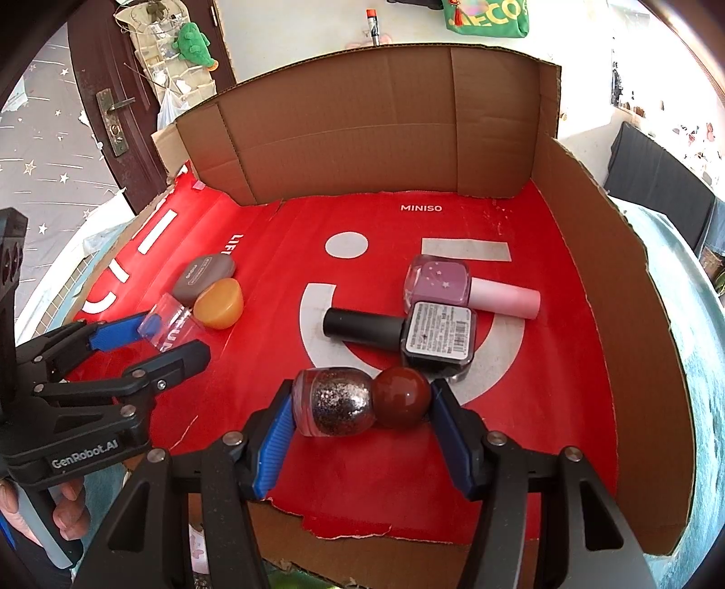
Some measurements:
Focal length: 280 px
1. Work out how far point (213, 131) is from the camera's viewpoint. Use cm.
20.7 cm
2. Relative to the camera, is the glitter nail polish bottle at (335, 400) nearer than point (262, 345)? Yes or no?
yes
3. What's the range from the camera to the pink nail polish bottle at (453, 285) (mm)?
141 mm
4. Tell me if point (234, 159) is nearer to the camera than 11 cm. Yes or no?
no
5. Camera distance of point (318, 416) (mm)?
100 mm
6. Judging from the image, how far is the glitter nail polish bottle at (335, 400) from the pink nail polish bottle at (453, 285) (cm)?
8.5 cm
